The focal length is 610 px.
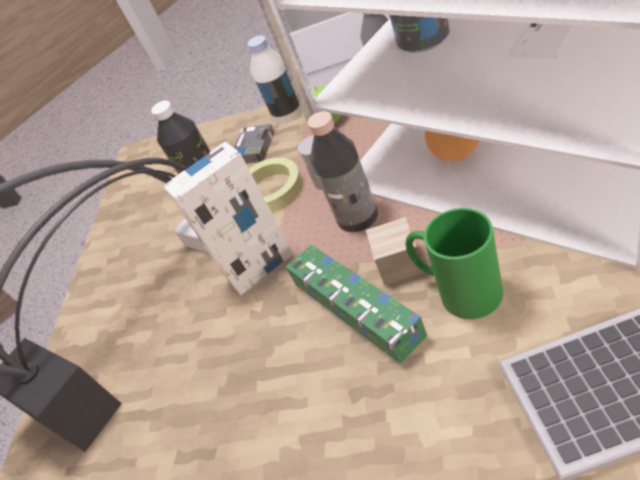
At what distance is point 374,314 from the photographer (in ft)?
2.269

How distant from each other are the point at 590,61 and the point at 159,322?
25.23 inches

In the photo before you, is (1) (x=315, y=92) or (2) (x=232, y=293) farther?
(1) (x=315, y=92)

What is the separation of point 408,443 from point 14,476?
494 mm

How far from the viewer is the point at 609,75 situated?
0.664 meters

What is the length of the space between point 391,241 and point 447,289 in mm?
104

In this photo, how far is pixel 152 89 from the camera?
8.912 feet

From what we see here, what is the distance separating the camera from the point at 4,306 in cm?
193.1

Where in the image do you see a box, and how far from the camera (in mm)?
(254, 142), 1034 mm

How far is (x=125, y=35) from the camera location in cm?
316.6

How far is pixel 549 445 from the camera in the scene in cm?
56.3

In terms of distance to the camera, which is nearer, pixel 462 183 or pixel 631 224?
pixel 631 224

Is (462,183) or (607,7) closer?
(607,7)

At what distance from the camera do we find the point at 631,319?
2.023 ft

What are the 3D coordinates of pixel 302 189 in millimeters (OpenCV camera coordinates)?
(-27, -79, 944)

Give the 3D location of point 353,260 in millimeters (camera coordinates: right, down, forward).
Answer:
(45, 27, 812)

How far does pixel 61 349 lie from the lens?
0.876 metres

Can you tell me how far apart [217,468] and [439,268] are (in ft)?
1.079
